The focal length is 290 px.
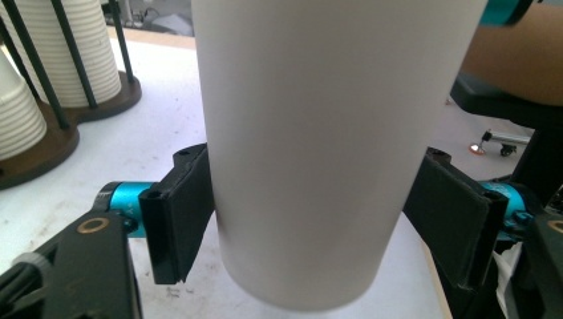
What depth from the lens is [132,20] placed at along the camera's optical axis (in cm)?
238.9

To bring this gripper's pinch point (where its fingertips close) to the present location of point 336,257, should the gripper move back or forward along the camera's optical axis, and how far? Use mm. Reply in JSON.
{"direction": "back", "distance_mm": 35}

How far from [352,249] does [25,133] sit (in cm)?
27.0

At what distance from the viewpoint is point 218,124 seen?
2.71 inches

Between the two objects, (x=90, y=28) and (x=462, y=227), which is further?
(x=90, y=28)

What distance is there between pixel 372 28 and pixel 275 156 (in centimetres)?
3.1

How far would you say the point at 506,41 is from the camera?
0.25 m

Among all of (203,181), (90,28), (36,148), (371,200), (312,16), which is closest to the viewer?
(312,16)

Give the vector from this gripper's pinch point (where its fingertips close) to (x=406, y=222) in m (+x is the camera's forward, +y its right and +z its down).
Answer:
(0.117, 0.091, 0.043)

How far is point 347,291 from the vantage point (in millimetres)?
89

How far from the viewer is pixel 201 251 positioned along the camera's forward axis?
0.629 ft

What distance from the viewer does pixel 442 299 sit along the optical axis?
0.18m

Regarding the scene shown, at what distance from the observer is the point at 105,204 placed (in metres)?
0.08

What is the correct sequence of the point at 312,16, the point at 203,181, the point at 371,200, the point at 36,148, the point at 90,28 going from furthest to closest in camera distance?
the point at 90,28 → the point at 36,148 → the point at 203,181 → the point at 371,200 → the point at 312,16

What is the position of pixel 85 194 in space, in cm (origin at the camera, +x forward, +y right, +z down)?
(21.8, -14.9, 2.7)

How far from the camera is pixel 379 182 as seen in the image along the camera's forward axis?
0.07 meters

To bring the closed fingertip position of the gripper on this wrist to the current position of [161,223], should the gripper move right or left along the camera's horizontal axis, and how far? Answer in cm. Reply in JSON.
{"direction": "left", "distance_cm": 4.1}

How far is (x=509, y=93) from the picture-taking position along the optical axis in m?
0.30

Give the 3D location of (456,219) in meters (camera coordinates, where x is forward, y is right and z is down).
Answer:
(0.081, 0.049, 0.017)

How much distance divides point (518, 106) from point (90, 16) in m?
0.43

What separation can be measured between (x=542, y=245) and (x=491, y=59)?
269mm

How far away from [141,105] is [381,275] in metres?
0.29

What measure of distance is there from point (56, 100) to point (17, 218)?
10.3 cm

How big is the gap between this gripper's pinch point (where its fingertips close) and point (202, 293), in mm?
108

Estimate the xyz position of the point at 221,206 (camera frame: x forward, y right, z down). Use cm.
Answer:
(8.4, -1.8, 1.4)
